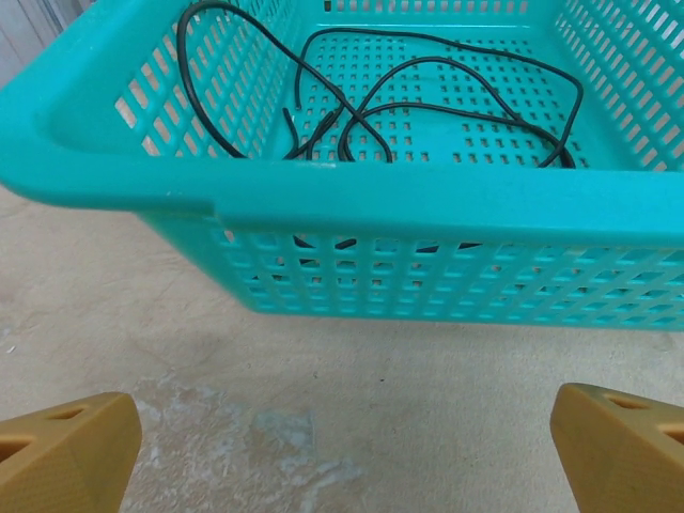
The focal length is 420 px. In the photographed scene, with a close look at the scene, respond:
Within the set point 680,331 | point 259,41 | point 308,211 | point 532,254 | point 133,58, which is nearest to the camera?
point 308,211

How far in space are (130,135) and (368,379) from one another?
0.119 meters

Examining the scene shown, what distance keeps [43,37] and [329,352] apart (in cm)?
41.0

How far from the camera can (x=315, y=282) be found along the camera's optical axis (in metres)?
0.138

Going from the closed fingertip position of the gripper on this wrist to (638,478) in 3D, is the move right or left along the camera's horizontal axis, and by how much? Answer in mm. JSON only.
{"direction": "right", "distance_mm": 49}

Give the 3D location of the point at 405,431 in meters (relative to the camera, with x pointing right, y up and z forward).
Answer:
(0.024, -0.064, 0.150)

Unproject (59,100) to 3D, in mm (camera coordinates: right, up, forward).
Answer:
(-68, 37, 100)

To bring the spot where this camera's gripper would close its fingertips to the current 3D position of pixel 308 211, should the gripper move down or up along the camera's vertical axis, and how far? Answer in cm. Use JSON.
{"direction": "up", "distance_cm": 4.2}

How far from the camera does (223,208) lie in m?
0.076

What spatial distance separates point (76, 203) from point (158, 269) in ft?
0.410

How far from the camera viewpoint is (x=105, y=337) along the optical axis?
17.7cm

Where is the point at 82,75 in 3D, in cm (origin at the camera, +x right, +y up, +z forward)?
(-6.8, 4.7, 11.0)

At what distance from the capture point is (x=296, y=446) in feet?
0.484

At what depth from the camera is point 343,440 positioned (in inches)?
5.83

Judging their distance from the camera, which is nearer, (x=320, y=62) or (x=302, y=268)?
(x=302, y=268)

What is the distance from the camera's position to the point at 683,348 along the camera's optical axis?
0.167 meters

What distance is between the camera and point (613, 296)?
134 mm

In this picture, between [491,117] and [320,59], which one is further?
[320,59]

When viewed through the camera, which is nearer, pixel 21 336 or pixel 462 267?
pixel 462 267

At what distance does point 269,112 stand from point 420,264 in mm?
166

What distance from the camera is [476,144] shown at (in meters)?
0.246

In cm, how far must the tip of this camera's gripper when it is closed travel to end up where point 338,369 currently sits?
7.2

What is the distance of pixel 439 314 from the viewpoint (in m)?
0.161

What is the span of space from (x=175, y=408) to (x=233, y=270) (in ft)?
0.214

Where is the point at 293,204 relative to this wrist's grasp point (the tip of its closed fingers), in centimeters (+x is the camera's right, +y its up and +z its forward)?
(-0.9, 4.3, -1.9)

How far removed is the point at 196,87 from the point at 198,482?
14.9 cm

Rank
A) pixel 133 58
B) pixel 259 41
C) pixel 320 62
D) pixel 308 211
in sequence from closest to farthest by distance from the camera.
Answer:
pixel 308 211, pixel 133 58, pixel 259 41, pixel 320 62
